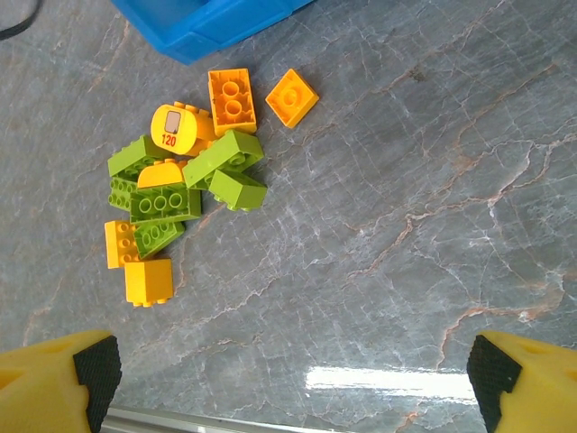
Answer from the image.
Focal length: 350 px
<question>A crop window is centered on the orange lego at column 291, row 99. To re-center it on the olive-green lego at column 127, row 162, which way should it slide, left or right?
a) left b) right</question>
<answer>a)</answer>
<question>Rotate the picture 90 degrees anticlockwise: which edge, bottom or top, is the blue bin at column 187, row 31 now closer to?
a) top b) bottom</question>
<answer>b)</answer>
